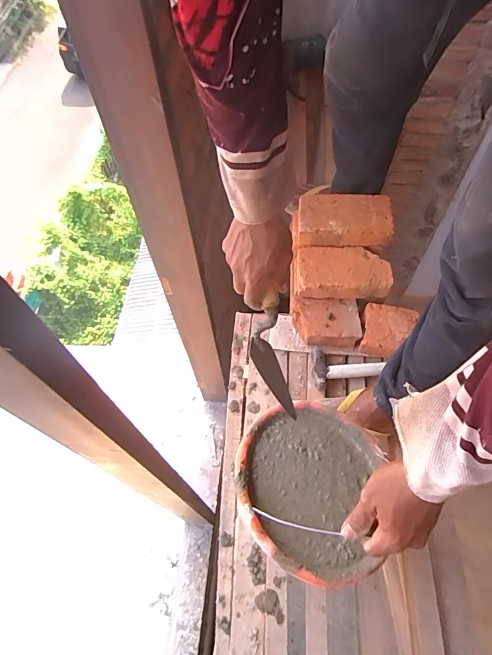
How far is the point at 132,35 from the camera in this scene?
0.627m

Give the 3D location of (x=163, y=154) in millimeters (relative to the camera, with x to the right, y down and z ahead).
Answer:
(-168, -354, 812)

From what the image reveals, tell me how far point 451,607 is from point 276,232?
67.2 centimetres

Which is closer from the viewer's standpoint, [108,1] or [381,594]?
[108,1]

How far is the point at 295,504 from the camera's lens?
0.600 m

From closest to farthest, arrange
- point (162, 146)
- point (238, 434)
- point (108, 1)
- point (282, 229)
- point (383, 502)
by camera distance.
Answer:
1. point (383, 502)
2. point (282, 229)
3. point (108, 1)
4. point (162, 146)
5. point (238, 434)

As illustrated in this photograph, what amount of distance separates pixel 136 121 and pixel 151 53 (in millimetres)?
118

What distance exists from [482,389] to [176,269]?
38.04 inches

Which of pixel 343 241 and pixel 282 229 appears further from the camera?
pixel 343 241

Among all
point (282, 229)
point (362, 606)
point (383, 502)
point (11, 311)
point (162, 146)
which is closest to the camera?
point (11, 311)

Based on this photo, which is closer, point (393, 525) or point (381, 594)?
point (393, 525)

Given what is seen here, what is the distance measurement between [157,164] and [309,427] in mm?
610

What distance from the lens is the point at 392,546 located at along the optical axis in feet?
1.297

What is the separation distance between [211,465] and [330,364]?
1288 millimetres

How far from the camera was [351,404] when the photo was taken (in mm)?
776

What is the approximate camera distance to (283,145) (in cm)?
44.3

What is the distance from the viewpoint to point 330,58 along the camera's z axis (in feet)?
2.104

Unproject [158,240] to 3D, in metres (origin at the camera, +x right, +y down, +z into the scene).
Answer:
(-0.232, -0.230, 1.055)

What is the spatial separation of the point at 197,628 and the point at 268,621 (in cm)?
124.2

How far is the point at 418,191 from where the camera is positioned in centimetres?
207.8

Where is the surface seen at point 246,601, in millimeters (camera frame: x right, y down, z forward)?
(1, 457, 662)

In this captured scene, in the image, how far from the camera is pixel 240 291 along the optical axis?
21.08 inches

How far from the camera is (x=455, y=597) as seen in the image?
662mm
